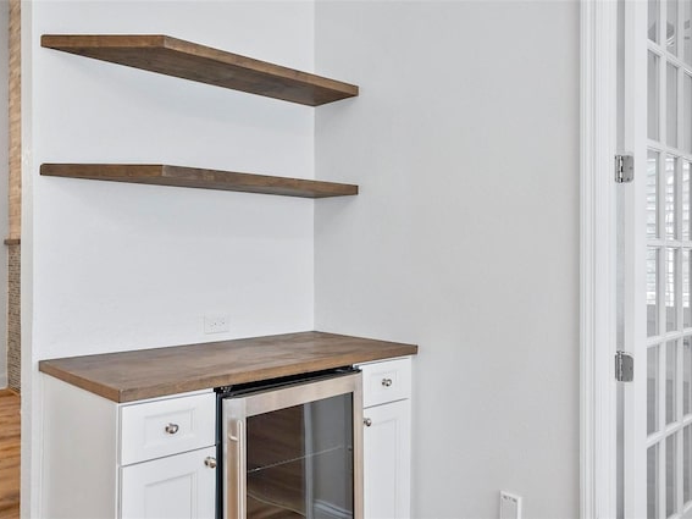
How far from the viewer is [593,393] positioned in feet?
5.93

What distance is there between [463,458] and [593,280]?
819mm

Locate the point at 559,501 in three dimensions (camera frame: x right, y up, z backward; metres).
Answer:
(0.68, -0.77, -1.91)

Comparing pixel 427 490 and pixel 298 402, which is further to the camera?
pixel 427 490

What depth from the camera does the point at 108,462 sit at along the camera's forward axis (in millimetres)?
1569

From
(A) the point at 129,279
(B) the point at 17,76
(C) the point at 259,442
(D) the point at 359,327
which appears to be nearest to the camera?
(C) the point at 259,442

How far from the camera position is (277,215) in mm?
2631

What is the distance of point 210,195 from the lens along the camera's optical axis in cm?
239

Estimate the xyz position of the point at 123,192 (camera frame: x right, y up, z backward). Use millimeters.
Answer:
(-803, 242, -2141)

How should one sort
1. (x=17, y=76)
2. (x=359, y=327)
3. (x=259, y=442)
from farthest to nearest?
(x=17, y=76), (x=359, y=327), (x=259, y=442)

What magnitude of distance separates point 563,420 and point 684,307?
0.67m

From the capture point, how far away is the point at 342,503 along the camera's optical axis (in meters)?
2.09

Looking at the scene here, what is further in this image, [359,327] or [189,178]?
[359,327]

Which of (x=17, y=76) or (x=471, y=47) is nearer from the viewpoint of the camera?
(x=471, y=47)

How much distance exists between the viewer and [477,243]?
6.99ft

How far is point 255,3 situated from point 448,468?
2.05 m

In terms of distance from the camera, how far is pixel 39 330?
6.35 ft

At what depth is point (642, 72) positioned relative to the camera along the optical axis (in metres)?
1.80

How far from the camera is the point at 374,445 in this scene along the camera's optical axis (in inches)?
85.8

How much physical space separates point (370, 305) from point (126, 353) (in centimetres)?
98

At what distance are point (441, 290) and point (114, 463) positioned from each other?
4.13ft

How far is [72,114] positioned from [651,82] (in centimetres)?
191

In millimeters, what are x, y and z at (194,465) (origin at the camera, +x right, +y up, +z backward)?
(-425, -579, -1670)
